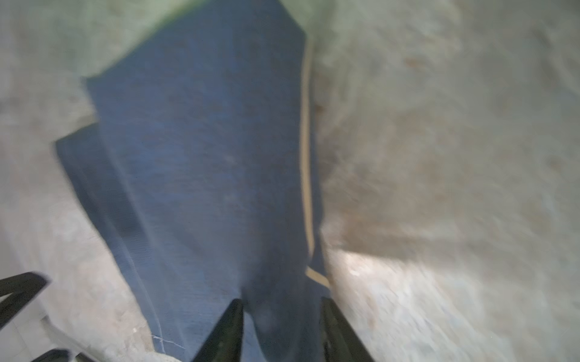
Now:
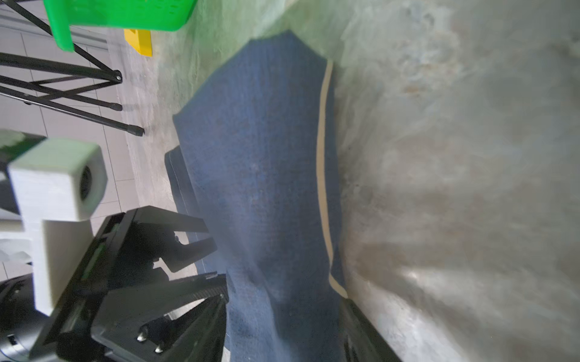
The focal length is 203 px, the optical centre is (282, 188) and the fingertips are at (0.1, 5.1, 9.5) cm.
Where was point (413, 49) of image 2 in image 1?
[416, 21]
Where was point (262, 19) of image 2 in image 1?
out of view
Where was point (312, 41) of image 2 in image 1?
[292, 7]
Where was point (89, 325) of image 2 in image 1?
out of view
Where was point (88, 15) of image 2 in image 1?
out of view
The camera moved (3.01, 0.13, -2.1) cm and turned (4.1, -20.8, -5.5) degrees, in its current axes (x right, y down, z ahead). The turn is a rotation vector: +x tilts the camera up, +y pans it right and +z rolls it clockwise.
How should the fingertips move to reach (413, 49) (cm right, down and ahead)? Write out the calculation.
In image 1: (416, 21)
Lens distortion: small
Without the rotation = (416, 21) rotated by (-4.1, 20.8, 5.5) degrees = (571, 2)
Parallax in x = 571 - 413 = 158 px
Pixels from centre = 571 - 282 = 289 px
Depth = (focal length * move right - pixels from centre * move ahead) / parallax = (203 * 3.01 - 289 * (-2.1)) / 158 = (611.03 - (-606.9)) / 158 = 1217.93 / 158 = 7.7 cm
Right of the camera ≈ 5.0 cm
Down from the camera ≈ -4.9 cm
Offset = (right, down, depth) - fingertips = (5.0, -4.9, 7.7) - (0.1, 5.1, 9.5) = (4.9, -10.0, -1.8) cm
Would closing now pinch that exact spot? no
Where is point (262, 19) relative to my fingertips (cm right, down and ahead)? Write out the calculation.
In image 1: out of view, so can't triangulate
Depth by eye ≈ 13.1 cm
Right of the camera ≈ -1.3 cm
Down from the camera ≈ -10.2 cm
Offset = (right, down, depth) - fingertips = (-1.3, -10.2, 13.1) - (0.1, 5.1, 9.5) = (-1.4, -15.3, 3.6) cm
Would closing now pinch that exact spot? no
